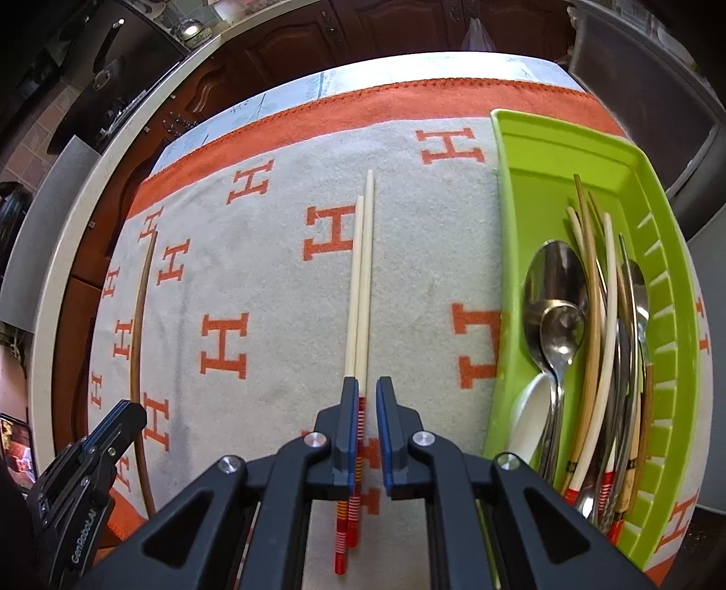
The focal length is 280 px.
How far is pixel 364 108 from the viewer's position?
21.1 cm

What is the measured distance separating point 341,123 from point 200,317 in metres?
0.208

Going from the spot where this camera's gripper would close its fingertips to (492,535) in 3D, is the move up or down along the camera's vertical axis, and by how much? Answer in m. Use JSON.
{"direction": "down", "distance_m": 0.023}

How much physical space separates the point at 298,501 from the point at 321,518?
10.3 cm

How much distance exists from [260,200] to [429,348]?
0.577 ft

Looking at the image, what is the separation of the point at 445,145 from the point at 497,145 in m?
0.074

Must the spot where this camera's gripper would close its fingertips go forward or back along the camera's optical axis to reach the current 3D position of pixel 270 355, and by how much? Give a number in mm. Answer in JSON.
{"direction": "forward", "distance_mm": 34}

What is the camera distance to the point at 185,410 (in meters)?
0.171

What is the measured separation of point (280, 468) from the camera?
6.5 centimetres

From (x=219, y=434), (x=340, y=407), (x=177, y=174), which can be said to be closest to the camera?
(x=340, y=407)

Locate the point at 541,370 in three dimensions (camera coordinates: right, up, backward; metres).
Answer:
(0.089, -0.029, -0.116)

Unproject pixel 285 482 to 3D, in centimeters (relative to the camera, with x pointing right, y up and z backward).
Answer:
(-2.0, -4.4, -6.0)

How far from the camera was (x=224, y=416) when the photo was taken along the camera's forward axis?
6.33 inches

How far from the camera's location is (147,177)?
383 millimetres

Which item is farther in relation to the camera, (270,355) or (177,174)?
(177,174)

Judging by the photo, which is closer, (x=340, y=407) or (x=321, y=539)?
(x=340, y=407)

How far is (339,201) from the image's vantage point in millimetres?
182

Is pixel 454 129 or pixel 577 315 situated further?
pixel 454 129

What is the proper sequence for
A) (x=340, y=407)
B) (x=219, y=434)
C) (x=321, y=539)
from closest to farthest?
(x=340, y=407) → (x=321, y=539) → (x=219, y=434)

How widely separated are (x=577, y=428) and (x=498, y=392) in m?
0.052

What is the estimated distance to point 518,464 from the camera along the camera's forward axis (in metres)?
0.062

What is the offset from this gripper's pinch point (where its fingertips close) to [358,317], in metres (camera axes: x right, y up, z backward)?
(-0.004, 0.034, -0.022)

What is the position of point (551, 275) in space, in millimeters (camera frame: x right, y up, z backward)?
(87, 17, -107)

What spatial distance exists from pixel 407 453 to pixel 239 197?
23.9cm

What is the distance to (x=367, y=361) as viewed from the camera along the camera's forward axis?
0.147 meters

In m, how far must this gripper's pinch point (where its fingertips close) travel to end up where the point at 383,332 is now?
0.034

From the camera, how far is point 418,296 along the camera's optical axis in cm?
14.9
